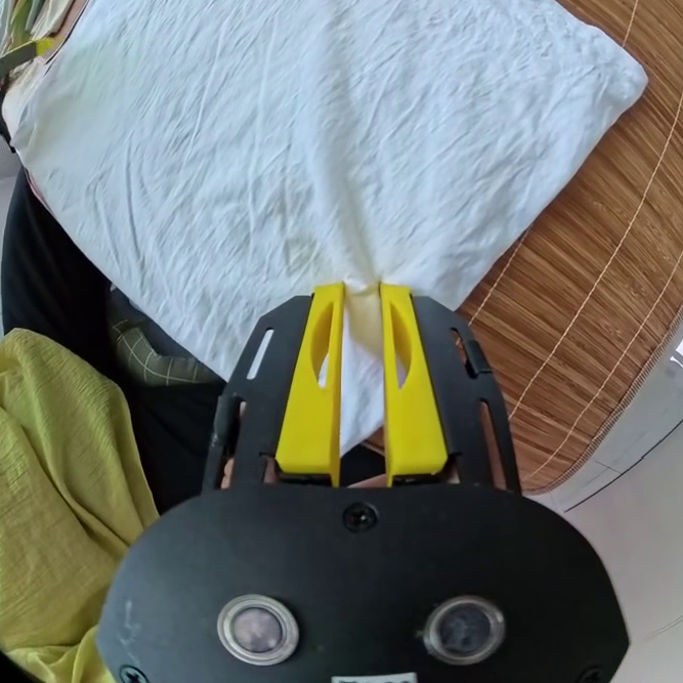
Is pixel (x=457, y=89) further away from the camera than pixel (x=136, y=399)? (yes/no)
No

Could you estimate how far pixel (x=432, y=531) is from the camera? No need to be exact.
About 5 cm

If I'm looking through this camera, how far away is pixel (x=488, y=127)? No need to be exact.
About 14 cm

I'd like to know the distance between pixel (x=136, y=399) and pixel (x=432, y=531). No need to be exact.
About 53 cm

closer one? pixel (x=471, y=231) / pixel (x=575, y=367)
Pixel (x=471, y=231)

